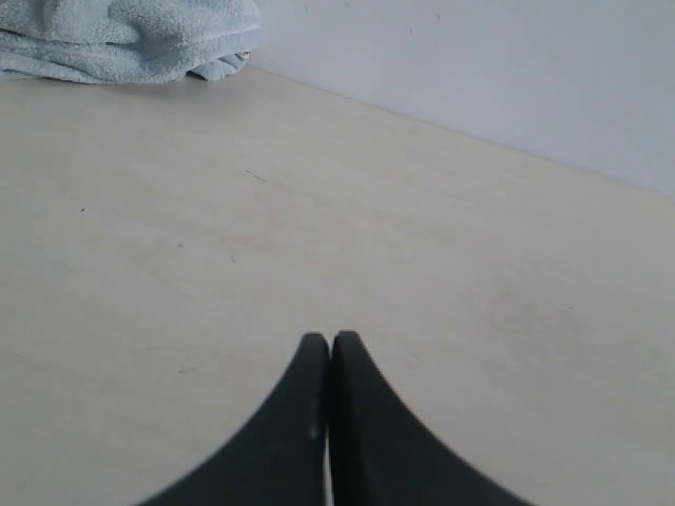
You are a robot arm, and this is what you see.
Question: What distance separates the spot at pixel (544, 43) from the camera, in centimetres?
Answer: 57.6 cm.

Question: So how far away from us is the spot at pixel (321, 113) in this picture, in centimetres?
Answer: 61.6 cm.

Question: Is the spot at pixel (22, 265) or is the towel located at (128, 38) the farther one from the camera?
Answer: The towel located at (128, 38).

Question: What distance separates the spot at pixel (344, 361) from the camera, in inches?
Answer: 3.9 in.

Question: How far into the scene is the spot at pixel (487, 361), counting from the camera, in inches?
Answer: 14.4 in.

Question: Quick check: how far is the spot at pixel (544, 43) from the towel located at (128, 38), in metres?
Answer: 0.437 m.

